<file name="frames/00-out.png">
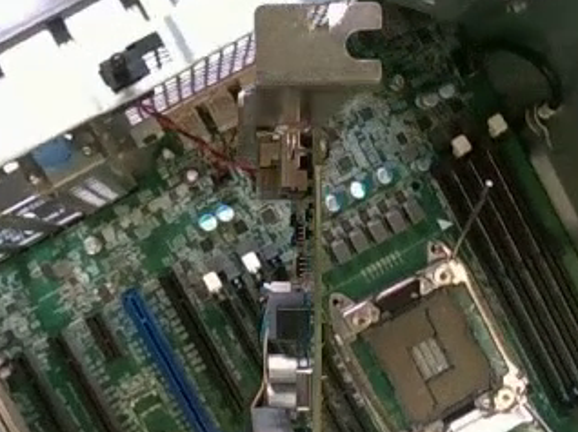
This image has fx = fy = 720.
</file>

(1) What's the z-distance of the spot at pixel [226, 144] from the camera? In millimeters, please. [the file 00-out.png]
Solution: 352
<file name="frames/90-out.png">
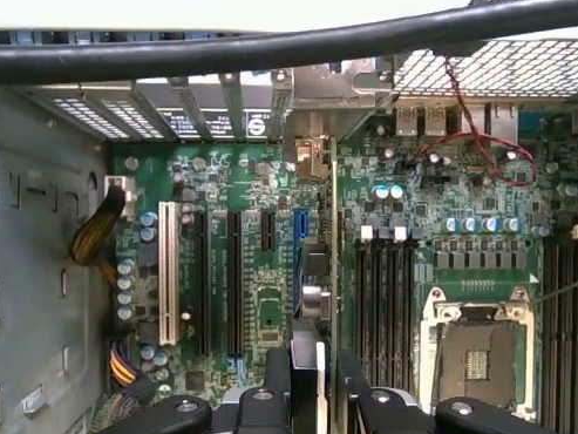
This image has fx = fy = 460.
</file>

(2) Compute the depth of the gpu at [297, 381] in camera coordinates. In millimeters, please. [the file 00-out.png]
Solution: 152
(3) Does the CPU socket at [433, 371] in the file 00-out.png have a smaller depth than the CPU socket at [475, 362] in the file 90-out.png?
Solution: No.
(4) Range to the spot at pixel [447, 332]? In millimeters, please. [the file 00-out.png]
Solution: 361
